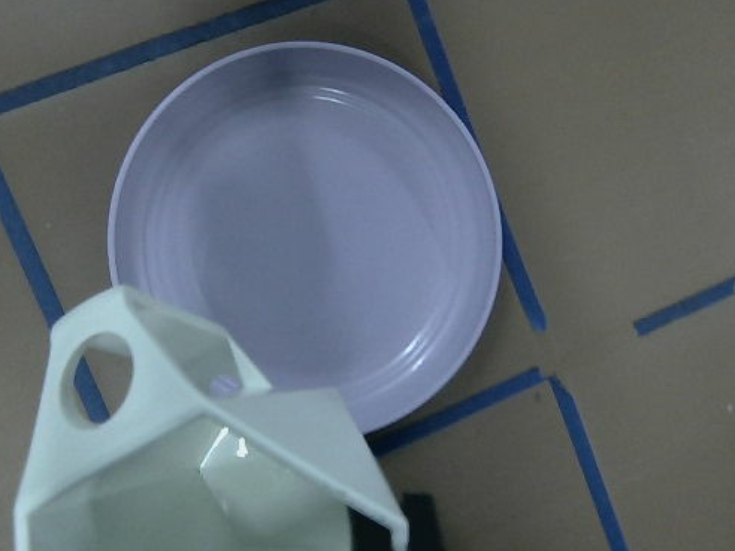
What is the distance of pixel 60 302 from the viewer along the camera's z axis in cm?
34.7

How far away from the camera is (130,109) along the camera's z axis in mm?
351

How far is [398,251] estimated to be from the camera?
1.238ft

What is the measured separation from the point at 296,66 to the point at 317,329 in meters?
0.137

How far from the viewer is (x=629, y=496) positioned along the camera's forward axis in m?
0.414

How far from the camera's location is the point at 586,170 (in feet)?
1.320

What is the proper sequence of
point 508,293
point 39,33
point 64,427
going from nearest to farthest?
point 64,427 < point 39,33 < point 508,293

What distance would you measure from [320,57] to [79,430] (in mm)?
243

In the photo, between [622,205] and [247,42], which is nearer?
[247,42]

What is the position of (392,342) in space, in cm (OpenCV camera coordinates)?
(1.3, 3.7, 37.8)

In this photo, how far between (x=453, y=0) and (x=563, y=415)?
0.796ft

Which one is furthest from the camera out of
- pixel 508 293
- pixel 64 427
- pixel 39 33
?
pixel 508 293

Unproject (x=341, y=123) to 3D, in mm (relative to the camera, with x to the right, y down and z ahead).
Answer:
(-14, -81, 368)

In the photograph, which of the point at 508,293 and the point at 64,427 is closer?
the point at 64,427

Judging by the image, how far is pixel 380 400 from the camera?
37.2 cm

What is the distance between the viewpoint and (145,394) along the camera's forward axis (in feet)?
0.531

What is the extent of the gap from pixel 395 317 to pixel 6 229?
0.204m

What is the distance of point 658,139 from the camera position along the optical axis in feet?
1.347

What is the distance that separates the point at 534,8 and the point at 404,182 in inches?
4.92

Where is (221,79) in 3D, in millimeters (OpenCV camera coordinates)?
(-72, -97, 343)

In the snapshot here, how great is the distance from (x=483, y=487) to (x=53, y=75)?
319 millimetres

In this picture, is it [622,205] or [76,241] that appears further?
[622,205]

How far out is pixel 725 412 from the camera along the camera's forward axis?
425 millimetres
